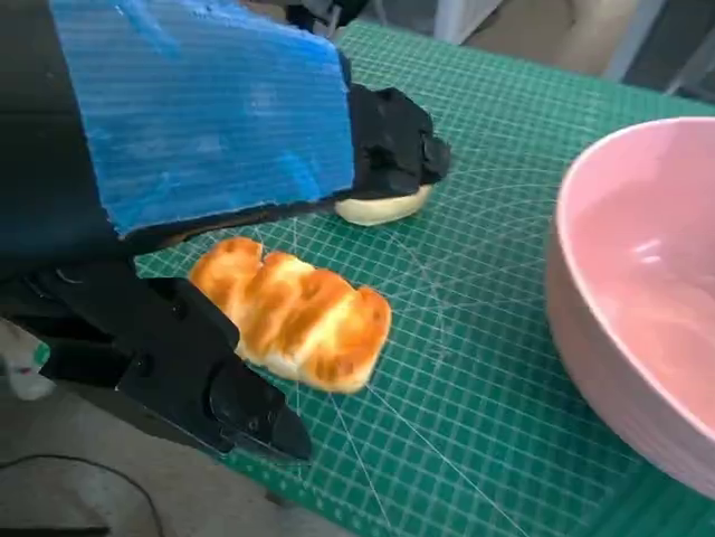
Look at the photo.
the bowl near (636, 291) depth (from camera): 26.4 cm
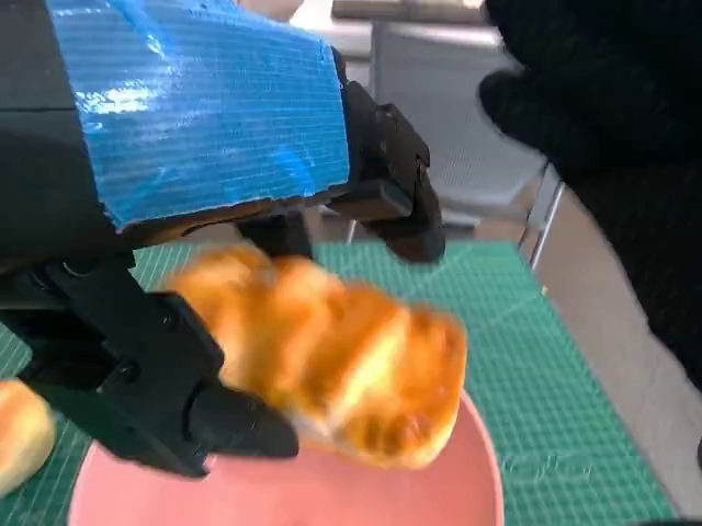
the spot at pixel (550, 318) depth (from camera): 42.5 cm
